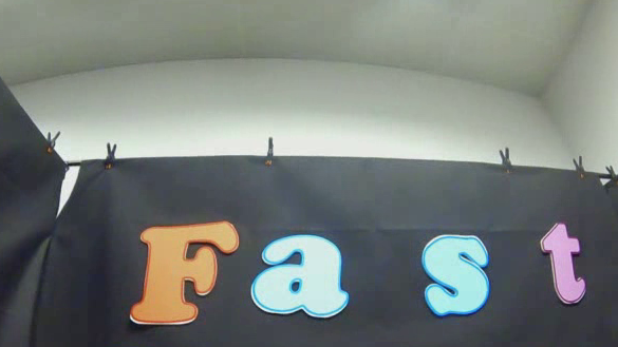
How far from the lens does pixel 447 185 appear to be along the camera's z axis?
0.77m

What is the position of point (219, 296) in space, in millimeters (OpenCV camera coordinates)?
(-168, 267, 588)

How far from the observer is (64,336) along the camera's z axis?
49.0cm

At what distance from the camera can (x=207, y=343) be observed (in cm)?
53.1

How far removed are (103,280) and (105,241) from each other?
0.11 metres

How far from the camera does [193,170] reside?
0.80 m

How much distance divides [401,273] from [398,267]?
16mm

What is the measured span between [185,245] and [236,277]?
0.447ft

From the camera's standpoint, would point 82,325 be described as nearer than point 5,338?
No

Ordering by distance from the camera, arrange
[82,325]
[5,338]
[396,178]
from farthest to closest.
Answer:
[396,178] → [82,325] → [5,338]

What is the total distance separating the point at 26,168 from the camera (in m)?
0.63

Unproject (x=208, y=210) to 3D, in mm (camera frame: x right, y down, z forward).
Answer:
(-221, 90, 716)

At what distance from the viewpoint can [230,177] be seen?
782 millimetres

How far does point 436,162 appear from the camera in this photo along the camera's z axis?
2.655 feet

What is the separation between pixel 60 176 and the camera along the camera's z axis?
788 millimetres

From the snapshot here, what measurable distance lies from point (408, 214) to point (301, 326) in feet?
1.15

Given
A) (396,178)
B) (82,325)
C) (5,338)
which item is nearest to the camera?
(5,338)

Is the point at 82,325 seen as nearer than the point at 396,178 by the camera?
Yes

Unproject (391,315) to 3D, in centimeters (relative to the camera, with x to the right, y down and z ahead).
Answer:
(16.8, 30.2, 58.3)

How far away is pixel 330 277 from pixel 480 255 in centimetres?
34.7

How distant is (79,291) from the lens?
0.56m

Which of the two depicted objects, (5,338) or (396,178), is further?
(396,178)

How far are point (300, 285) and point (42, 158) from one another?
77.4cm
